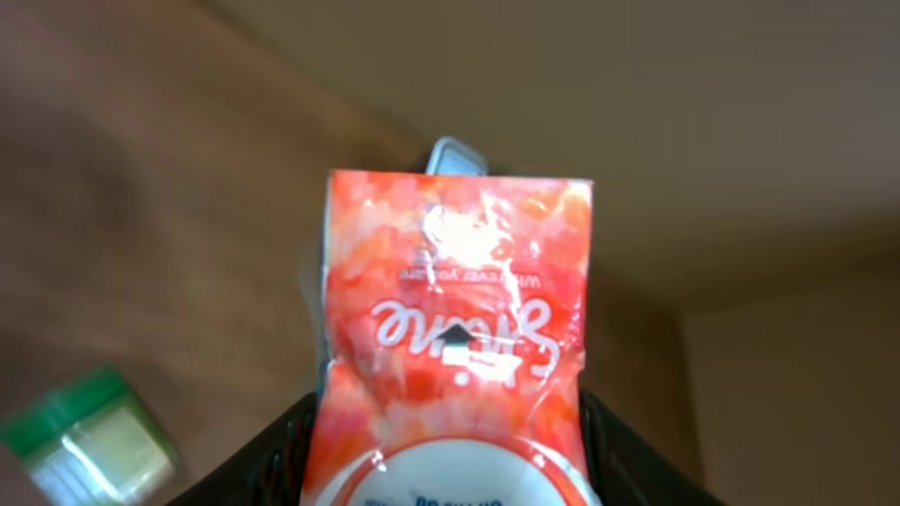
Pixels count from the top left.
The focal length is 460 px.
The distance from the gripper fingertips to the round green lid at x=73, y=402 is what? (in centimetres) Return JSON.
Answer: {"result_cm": 29.9}
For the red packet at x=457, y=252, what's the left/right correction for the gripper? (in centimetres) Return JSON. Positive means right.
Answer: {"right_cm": 0.2}
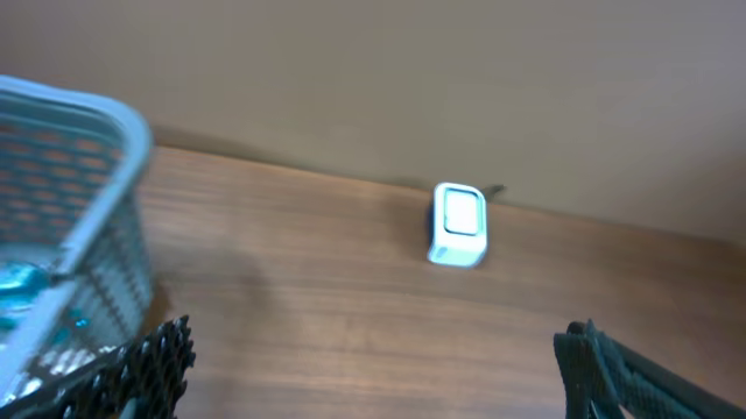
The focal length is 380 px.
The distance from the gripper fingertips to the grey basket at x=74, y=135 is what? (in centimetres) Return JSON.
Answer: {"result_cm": 37.5}
